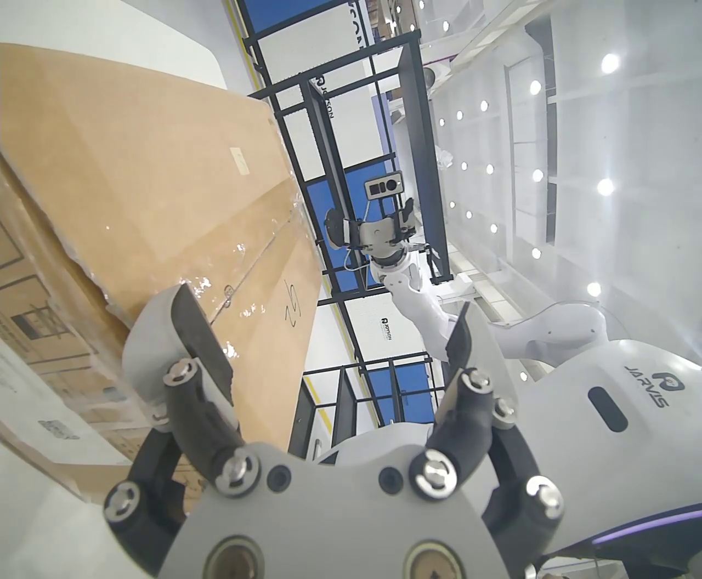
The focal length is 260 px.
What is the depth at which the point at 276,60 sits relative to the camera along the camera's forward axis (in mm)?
2290

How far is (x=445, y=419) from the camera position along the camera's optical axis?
0.073m

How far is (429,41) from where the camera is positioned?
4.074 m

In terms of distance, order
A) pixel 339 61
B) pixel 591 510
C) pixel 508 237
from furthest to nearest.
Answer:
pixel 508 237
pixel 339 61
pixel 591 510

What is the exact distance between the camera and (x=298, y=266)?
299mm

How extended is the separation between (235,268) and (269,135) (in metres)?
0.196

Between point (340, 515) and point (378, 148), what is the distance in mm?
3061

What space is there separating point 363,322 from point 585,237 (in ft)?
12.521

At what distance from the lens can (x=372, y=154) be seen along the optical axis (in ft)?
8.835

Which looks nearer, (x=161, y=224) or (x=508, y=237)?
(x=161, y=224)

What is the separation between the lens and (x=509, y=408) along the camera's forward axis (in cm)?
7.6

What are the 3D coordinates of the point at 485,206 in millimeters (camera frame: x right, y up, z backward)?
(3111, 1813, -5358)

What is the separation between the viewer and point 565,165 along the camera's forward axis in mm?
3888

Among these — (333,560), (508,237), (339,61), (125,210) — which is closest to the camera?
(333,560)

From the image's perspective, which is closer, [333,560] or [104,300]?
[333,560]

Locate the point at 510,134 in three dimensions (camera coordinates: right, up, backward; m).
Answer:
(3.152, 2.876, -4.515)

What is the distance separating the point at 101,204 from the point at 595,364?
22.27 inches

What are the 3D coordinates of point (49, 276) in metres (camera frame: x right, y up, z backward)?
(-0.086, 0.005, -0.073)

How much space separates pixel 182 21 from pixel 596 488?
2.587 meters

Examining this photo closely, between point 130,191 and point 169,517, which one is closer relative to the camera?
point 169,517

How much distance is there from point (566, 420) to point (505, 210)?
579.8 cm

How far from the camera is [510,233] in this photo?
4999mm

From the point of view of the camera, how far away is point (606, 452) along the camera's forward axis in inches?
11.50
